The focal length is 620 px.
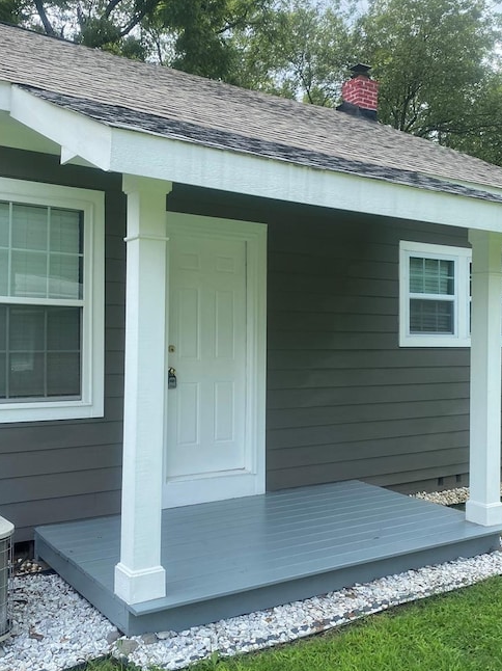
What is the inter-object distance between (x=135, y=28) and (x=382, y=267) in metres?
11.4

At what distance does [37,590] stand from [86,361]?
139cm

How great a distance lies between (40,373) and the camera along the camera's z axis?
12.8ft

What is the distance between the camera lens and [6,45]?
448 cm

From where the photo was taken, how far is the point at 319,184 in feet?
10.4

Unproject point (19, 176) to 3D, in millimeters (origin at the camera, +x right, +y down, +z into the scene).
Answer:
(-1412, -971, 3776)

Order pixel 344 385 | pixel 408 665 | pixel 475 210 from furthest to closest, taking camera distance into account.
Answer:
pixel 344 385 → pixel 475 210 → pixel 408 665

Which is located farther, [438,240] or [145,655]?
[438,240]

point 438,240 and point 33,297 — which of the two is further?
point 438,240

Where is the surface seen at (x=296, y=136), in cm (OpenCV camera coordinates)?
(33, -146, 452)

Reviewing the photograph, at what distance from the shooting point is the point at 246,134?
11.8 feet

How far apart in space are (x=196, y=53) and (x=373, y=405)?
10038 millimetres

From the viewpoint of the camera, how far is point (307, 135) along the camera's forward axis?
4.84 metres

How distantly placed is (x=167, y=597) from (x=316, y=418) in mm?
2483

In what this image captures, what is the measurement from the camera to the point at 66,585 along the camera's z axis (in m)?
3.54

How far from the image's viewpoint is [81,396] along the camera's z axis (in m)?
4.05

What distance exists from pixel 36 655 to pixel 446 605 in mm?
2111

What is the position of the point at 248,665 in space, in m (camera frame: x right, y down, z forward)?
(-0.01, 1.45, 2.71)

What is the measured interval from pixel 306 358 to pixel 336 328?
41cm

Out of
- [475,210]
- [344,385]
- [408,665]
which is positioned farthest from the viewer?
[344,385]

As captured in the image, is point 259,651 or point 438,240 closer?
point 259,651

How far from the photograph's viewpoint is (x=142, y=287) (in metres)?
2.89

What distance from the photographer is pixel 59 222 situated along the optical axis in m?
3.97
